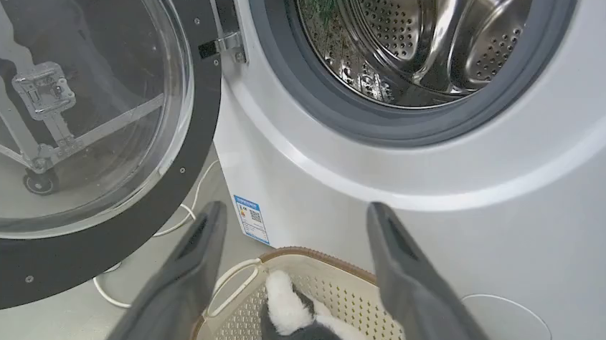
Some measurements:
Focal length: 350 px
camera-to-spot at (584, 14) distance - 28 cm
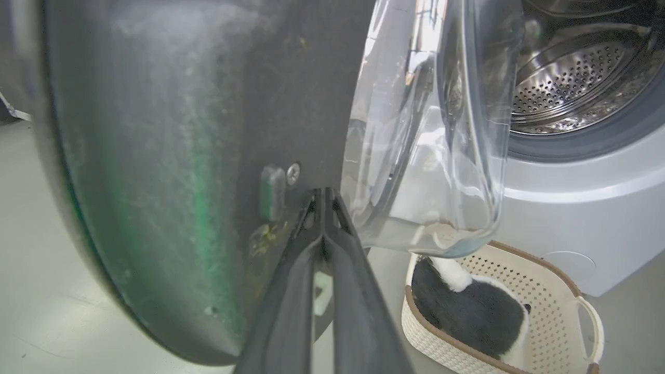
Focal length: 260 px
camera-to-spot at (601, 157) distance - 41 cm
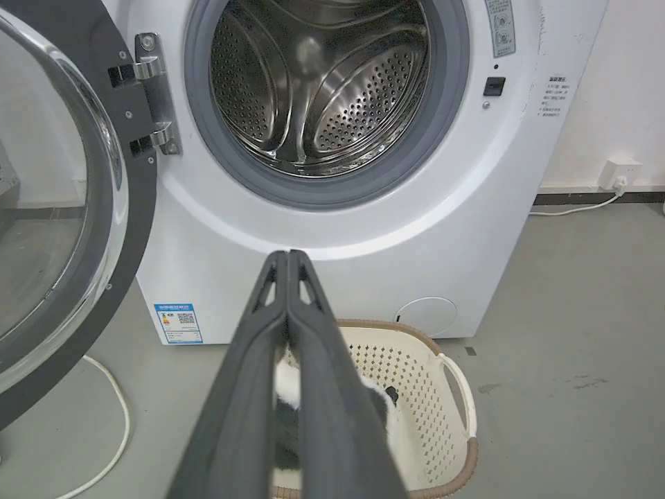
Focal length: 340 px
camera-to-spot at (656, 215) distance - 115 cm
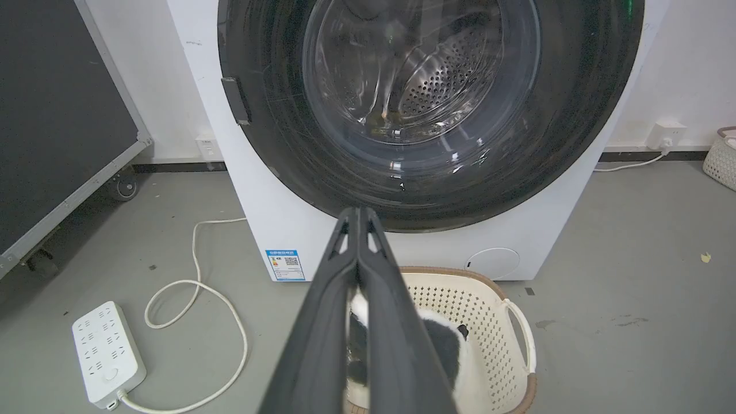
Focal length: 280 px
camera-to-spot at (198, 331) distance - 62 cm
